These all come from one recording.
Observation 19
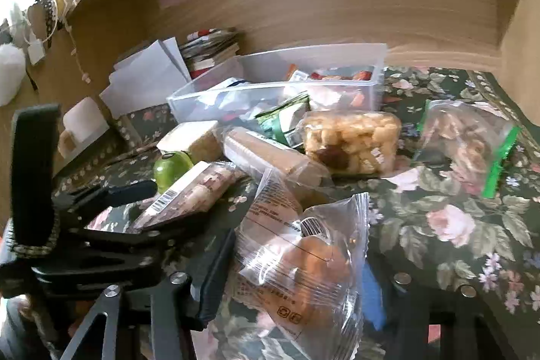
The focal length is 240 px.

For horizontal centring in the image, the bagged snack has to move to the left.
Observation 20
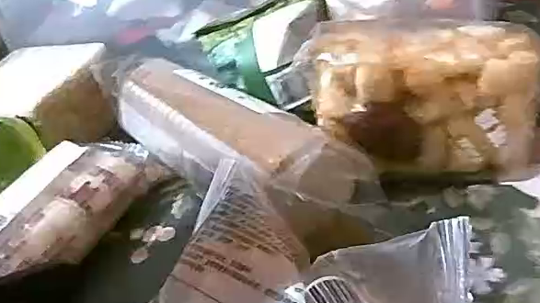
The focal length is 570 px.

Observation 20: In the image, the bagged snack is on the right.
